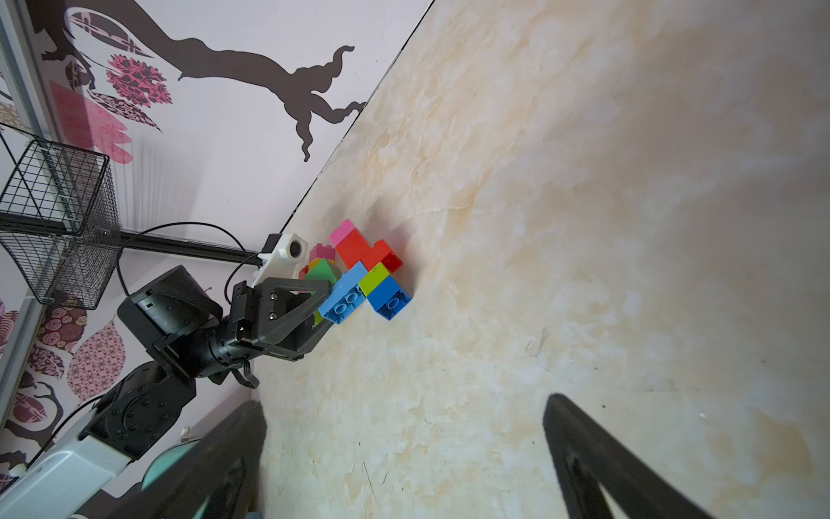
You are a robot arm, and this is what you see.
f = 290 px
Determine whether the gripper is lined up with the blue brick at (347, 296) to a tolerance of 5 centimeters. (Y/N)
N
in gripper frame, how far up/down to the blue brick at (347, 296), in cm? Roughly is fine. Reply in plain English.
In the end effector's frame, the vertical correction needed to align with the blue brick at (347, 296) is 9 centimeters down.
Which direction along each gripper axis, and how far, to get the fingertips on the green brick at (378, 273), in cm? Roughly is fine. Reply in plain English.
Measured from the fingertips in gripper coordinates, the green brick at (378, 273) lies 3 centimeters to the left, 6 centimeters down and 19 centimeters forward.
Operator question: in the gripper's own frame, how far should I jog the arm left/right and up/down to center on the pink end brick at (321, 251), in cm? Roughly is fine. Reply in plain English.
Shift 14 centimeters to the left and 12 centimeters down.
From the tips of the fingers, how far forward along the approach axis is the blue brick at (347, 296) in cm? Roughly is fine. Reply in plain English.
It's 19 centimeters.
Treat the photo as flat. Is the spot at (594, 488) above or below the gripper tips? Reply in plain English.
The spot at (594, 488) appears below the gripper tips in the photo.
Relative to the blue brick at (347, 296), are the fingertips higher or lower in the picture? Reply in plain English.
In the picture, the fingertips appear lower than the blue brick at (347, 296).
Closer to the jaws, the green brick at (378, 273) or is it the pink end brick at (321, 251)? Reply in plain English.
The green brick, it's closer.
